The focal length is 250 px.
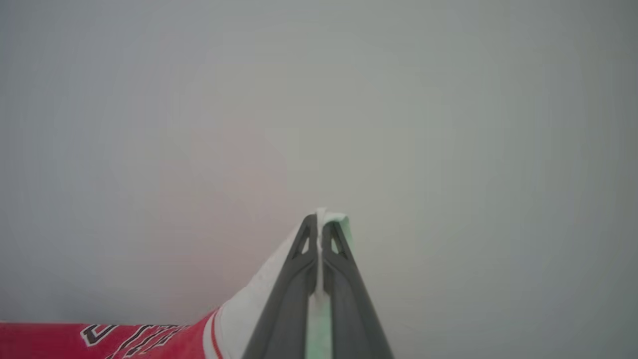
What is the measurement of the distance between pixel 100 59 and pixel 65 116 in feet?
0.278

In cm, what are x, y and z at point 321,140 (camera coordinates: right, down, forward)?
(0.3, -3.1, 20.1)

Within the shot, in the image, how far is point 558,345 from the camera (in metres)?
0.218

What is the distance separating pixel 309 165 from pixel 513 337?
0.250m

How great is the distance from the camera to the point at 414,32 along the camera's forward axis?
0.216m

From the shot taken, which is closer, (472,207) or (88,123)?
(472,207)

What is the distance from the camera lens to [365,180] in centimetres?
20.1

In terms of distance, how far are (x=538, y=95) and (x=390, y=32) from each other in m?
0.134

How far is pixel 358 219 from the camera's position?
0.215 metres

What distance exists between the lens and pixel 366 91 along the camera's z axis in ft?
0.663

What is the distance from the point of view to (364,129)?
0.636ft

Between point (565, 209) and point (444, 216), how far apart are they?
0.087 metres

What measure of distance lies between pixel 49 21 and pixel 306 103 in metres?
0.251

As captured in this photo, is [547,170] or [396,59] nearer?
[547,170]

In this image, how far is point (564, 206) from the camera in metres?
0.179

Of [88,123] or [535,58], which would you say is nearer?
[535,58]

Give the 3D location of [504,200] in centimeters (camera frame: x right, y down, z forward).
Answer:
(14.0, 1.6, 18.4)

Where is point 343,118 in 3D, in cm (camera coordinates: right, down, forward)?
(1.9, -4.8, 19.4)

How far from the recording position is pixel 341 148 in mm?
200

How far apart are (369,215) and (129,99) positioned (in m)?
0.238

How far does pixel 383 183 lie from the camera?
199 mm
